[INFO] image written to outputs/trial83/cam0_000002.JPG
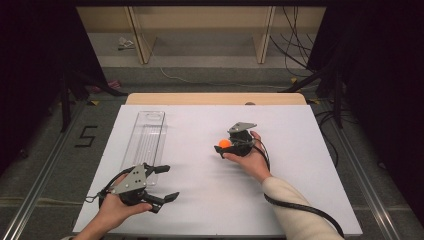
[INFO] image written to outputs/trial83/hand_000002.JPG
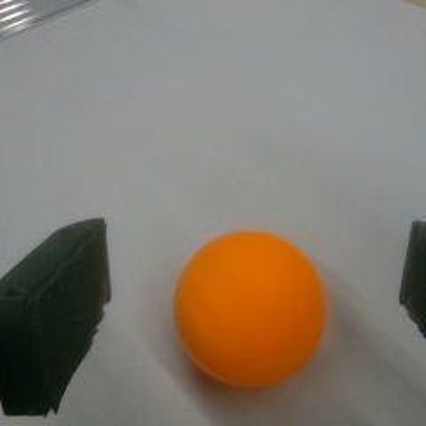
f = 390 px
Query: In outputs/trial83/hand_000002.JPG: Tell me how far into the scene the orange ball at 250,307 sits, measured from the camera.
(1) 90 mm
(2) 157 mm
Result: 1
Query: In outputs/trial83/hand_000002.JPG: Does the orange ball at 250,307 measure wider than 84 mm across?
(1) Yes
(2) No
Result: 2
